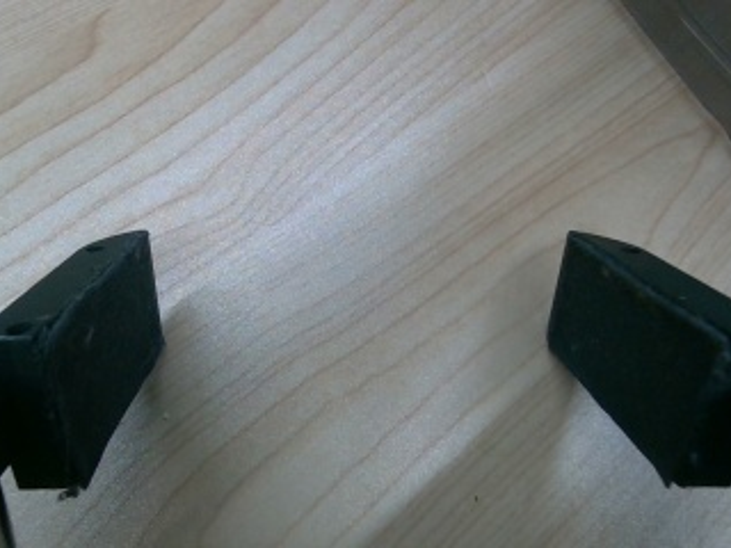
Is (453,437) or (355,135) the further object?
(355,135)

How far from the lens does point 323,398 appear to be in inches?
3.81

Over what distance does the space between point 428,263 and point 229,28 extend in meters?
0.087

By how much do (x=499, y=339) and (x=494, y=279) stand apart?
0.52 inches

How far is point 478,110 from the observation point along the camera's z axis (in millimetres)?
129

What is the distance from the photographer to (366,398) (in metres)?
0.098

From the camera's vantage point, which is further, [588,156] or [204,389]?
[588,156]

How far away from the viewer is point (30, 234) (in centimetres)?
10.5

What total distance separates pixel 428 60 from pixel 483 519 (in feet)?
0.363

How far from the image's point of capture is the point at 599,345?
85 millimetres

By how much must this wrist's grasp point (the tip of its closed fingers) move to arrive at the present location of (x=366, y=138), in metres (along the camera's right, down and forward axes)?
(0.000, -0.036, 0.011)

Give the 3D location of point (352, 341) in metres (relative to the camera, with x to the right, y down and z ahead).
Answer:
(-0.003, 0.014, 0.102)

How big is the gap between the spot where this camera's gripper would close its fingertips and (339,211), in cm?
1.8

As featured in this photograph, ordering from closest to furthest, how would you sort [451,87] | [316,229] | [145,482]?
[145,482] < [316,229] < [451,87]

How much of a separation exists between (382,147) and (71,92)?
81mm

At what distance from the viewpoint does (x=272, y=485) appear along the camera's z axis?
0.294 ft

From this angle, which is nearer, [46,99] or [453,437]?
[453,437]

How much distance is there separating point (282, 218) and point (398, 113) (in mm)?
42

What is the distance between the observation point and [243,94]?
125 mm

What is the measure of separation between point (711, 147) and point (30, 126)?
6.69 inches

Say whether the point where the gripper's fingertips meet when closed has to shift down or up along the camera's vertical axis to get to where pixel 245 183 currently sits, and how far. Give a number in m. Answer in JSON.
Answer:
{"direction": "up", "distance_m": 0.023}

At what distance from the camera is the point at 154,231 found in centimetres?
10.8

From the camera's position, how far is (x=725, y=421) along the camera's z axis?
67 mm

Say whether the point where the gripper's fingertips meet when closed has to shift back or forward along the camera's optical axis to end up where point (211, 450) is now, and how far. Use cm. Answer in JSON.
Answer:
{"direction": "back", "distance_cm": 2.1}

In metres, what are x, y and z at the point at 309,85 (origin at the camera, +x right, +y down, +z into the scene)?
(-0.015, -0.049, 0.128)

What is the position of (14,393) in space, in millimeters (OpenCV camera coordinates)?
(-45, 15, 59)

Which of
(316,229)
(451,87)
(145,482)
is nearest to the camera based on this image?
(145,482)
